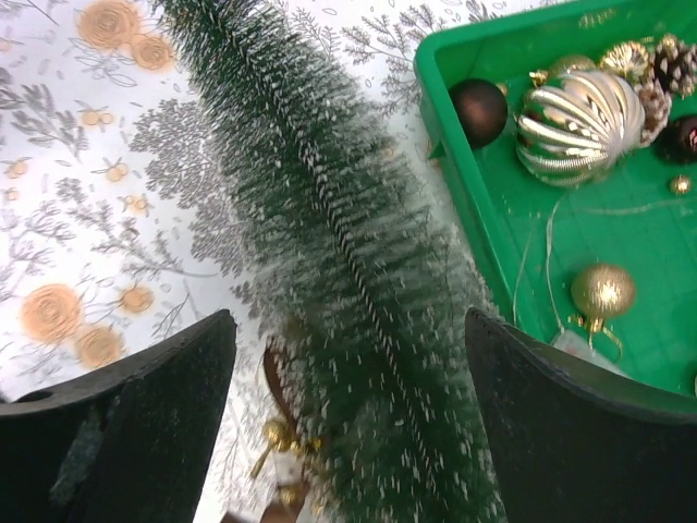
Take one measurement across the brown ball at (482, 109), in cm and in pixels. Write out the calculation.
True size ≈ 4.3 cm
Edges: (470, 79), (494, 139)
Size in pixels = √((494 - 470)² + (139 - 79)²) = 65 px
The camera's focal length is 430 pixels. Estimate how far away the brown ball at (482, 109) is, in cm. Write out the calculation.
Depth = focal length · true size / size in pixels = 430 · 4.3 / 65 = 28.4 cm
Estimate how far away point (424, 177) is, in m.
0.316
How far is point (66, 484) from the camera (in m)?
0.063
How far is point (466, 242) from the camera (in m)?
0.310
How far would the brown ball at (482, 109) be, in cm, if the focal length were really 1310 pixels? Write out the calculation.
Depth = focal length · true size / size in pixels = 1310 · 4.3 / 65 = 86.7 cm
